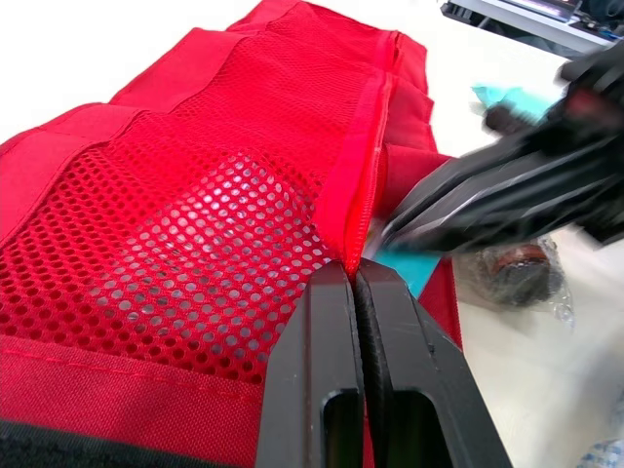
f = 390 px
Which has the lower depth value, the point at 377,61 or the point at 306,209?
the point at 306,209
what depth is the red pouch at 196,214 at
Roughly is fine. Spell it out.
thirteen centimetres
Which object, the point at 130,388 or the point at 428,63, has more distance to the camera?
the point at 428,63
Could you estimate how far the point at 600,131 is from the camera? Roughly is fine. Spell it out.
twelve centimetres
